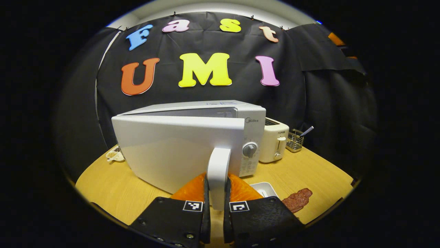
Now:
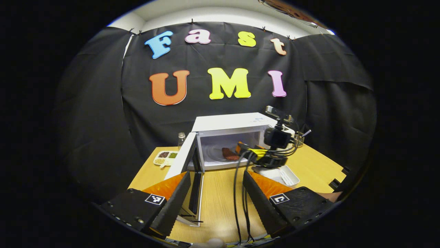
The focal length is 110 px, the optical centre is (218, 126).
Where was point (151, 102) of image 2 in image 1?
[119, 93]
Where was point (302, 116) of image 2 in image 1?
[300, 113]
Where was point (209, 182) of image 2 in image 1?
[141, 190]
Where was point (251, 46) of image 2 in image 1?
[235, 31]
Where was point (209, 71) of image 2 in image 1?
[181, 56]
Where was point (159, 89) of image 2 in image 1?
[128, 79]
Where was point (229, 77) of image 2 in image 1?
[205, 62]
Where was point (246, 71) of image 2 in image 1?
[226, 55]
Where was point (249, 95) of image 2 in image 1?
[229, 82]
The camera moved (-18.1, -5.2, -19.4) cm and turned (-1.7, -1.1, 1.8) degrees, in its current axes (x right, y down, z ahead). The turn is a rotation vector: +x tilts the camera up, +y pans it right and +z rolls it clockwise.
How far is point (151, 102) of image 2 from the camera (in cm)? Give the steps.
Match in image 1: (119, 93)
Lens distortion: too large to triangulate
Estimated depth ≈ 68.7 cm
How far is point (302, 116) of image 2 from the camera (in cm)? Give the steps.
Match in image 1: (300, 113)
Lens distortion: too large to triangulate
Estimated depth ≈ 93.7 cm
